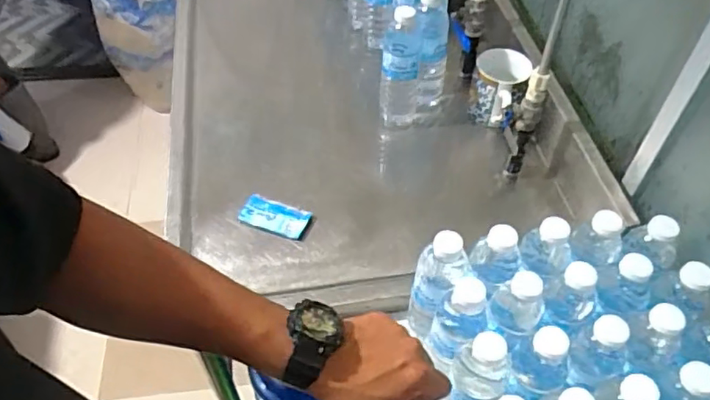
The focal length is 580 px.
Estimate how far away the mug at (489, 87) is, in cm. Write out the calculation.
Edge pixels: (498, 48), (498, 127)
Physical size ≈ 13.2 cm
Size in the image = 127 - 48 = 79 px
Depth = focal length * physical size / size in the image = 580 * 13.2 / 79 = 96.9 cm
